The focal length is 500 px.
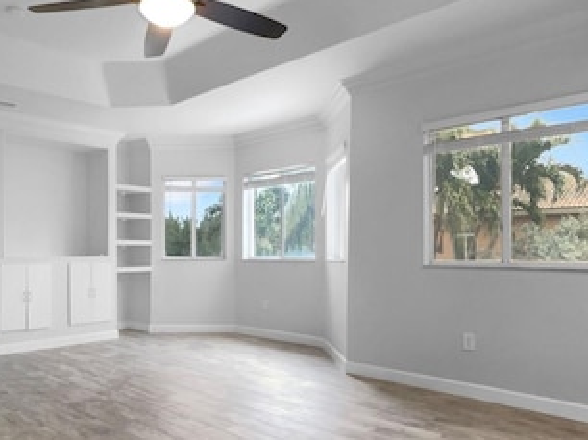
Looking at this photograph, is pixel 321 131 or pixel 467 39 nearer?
pixel 467 39

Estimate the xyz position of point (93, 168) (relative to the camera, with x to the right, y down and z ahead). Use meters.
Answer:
(-2.85, -0.73, 6.63)

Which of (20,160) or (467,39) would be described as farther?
(20,160)

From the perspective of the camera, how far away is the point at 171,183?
6.92 meters

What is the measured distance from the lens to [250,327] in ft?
22.3

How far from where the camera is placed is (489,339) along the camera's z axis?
4.21m

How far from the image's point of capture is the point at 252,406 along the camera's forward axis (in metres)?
3.67

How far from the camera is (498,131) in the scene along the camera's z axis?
4.33m

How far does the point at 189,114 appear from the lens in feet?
18.4

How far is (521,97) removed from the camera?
4.17 metres

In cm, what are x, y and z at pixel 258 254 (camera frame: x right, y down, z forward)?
(-56, 48, 692)

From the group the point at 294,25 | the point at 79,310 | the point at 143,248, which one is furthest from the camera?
the point at 143,248

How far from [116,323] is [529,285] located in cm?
474

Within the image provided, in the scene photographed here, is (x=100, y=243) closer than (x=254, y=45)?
No

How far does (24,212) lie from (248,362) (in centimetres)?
346

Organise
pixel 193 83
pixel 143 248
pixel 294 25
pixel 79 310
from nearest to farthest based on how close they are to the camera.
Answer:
pixel 294 25, pixel 193 83, pixel 79 310, pixel 143 248

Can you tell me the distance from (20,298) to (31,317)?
272 millimetres

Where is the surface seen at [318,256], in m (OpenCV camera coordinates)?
(0.21, 0.45, 6.25)

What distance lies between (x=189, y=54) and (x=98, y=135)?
2142 mm

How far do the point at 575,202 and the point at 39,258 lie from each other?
17.0 ft

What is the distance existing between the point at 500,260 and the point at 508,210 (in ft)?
1.27

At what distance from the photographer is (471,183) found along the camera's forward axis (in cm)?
444

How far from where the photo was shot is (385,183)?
188 inches
